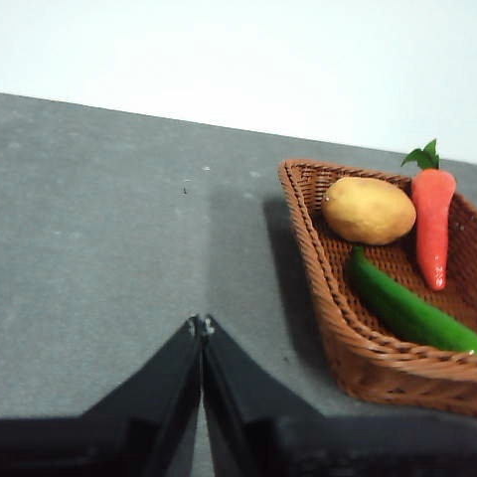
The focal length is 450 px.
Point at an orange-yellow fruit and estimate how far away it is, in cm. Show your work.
Location: (369, 211)
Endpoints: (321, 207), (416, 215)
Size in the image = √((416 − 321)² + (215 − 207)²) = 95 px
Real size ≈ 8.6 cm
Depth = focal length × real size / size in the image = 450 × 8.6 / 95 = 40.7 cm
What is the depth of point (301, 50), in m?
0.696
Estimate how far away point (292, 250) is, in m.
0.430
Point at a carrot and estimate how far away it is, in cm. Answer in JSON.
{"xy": [434, 227], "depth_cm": 41.3}
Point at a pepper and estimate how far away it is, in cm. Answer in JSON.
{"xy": [411, 311], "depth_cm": 31.4}
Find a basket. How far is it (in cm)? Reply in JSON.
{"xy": [344, 328], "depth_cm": 24.9}
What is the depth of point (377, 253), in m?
0.428
